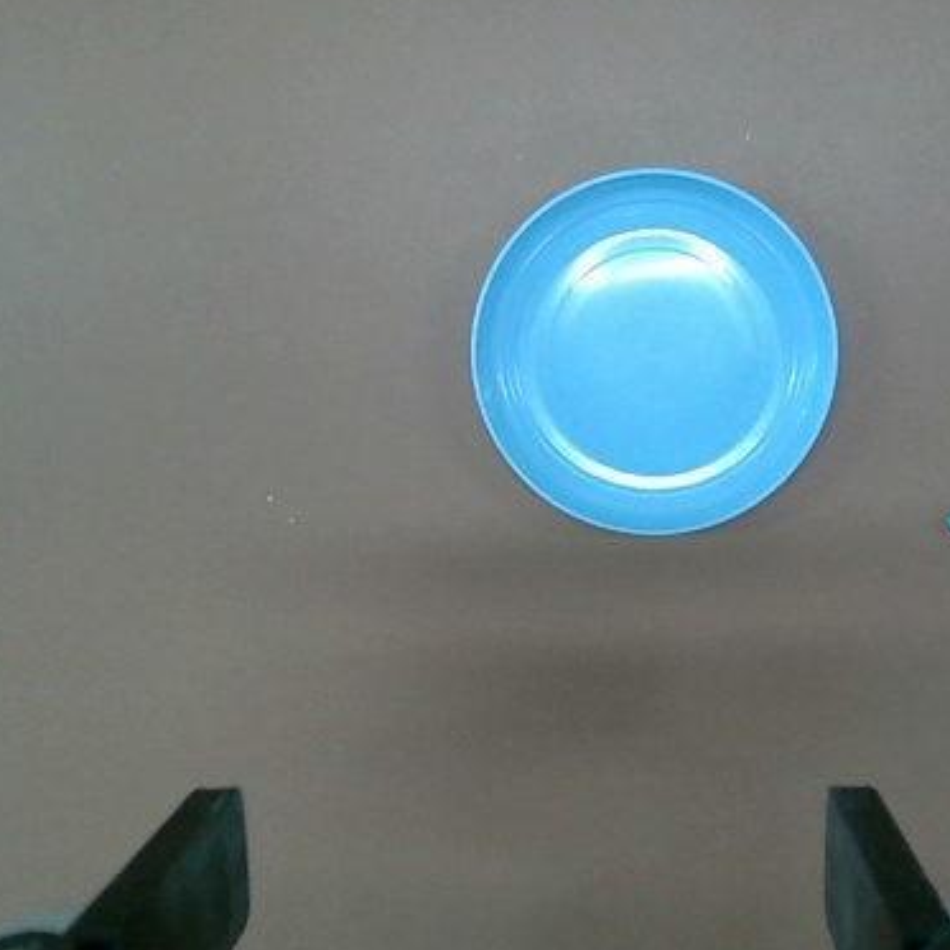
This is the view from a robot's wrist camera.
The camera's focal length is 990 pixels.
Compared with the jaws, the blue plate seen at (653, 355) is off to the right.
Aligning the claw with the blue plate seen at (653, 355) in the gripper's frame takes 1.5 inches to the right and 2.9 inches up.
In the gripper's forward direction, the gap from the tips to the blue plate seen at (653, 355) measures 15.5 inches.
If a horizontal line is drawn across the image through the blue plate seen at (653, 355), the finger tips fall below it.
